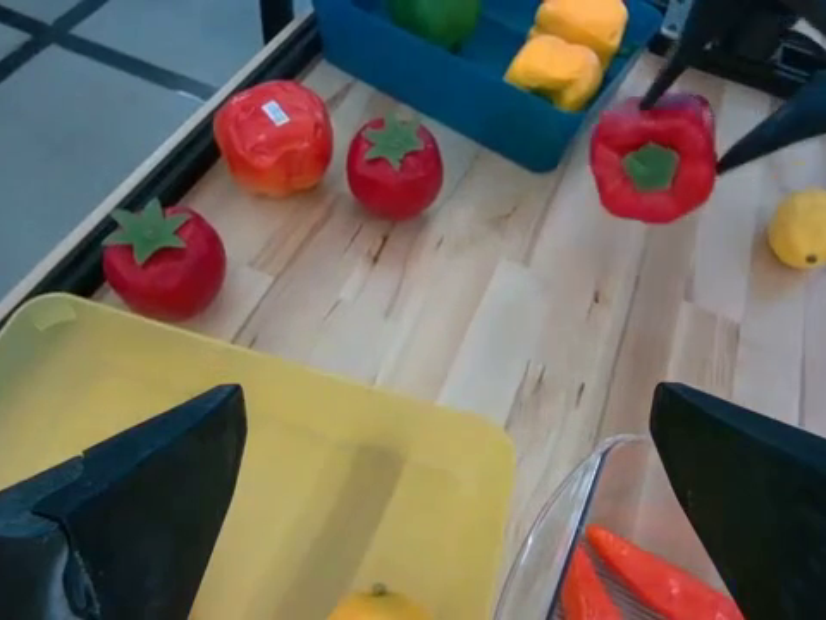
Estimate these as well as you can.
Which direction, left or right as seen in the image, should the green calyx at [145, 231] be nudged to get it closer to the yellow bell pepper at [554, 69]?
right
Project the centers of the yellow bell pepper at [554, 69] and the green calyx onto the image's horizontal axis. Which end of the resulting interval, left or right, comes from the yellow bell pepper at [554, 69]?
right
